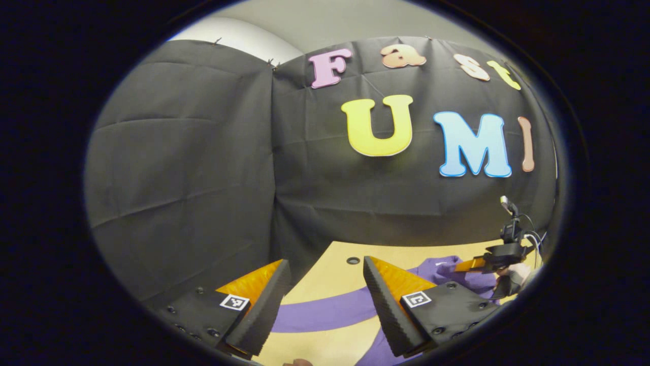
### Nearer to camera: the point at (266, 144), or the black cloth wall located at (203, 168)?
The black cloth wall located at (203, 168)

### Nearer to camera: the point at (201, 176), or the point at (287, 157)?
The point at (201, 176)

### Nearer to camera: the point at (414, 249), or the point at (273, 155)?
The point at (414, 249)

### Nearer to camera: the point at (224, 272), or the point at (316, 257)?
The point at (224, 272)

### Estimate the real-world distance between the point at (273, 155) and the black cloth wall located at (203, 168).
564 millimeters

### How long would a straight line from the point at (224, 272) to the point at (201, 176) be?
576 millimeters

